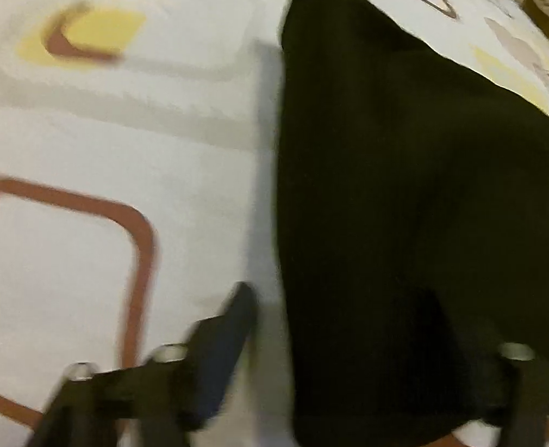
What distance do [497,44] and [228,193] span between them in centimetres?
58.9

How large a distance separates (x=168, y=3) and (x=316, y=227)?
212mm

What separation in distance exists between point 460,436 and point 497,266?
0.292 ft

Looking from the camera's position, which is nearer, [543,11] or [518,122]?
[518,122]

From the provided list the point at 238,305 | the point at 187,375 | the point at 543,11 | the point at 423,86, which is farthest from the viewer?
the point at 543,11

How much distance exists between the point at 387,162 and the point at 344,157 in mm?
20

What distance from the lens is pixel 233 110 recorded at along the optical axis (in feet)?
0.571

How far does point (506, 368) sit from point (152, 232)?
130 millimetres

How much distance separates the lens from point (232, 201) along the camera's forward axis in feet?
0.487

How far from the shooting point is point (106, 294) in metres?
0.115

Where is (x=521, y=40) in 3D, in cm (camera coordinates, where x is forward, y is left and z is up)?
(56.1, -59.1, 45.7)

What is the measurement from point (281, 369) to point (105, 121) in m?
0.140

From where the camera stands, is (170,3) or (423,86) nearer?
(423,86)

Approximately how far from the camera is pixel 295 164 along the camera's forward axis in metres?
0.130

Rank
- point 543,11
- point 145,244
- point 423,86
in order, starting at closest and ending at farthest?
point 145,244
point 423,86
point 543,11

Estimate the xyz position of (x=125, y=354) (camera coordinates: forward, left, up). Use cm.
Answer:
(10.7, 5.7, -4.8)

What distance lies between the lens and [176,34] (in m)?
0.190

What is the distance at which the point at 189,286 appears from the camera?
0.414ft

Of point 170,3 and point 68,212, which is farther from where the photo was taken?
point 170,3

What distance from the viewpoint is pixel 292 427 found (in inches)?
4.26

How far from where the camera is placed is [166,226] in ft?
0.441

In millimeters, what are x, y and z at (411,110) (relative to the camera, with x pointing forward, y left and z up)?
(144, -65, 55)

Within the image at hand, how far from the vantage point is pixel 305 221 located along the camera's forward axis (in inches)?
4.72
